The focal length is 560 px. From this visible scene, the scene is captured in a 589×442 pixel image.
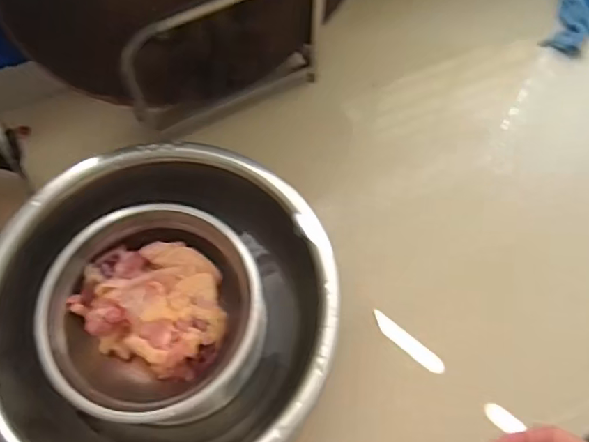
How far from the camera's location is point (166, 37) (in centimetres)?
53.2

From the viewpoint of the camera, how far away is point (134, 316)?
53.0 cm

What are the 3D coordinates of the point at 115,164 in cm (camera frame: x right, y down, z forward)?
(-18.0, -5.8, 55.6)

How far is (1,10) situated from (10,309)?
0.26m

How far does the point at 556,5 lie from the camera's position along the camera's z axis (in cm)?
74.5

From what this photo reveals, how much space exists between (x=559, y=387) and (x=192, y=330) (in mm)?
390

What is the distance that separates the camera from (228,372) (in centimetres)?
49.6

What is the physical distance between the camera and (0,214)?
23.29 inches

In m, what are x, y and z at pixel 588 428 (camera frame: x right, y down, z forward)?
(0.279, 0.195, 0.545)

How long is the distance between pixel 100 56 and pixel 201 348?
288mm

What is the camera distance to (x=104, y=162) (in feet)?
1.82

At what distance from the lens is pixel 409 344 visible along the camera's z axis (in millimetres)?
565

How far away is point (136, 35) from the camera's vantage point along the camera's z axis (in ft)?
1.65

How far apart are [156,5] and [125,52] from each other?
0.05 meters

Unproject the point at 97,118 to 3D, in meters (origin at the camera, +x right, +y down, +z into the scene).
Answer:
(-0.248, -0.130, 0.697)

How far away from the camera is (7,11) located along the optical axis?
1.431 ft
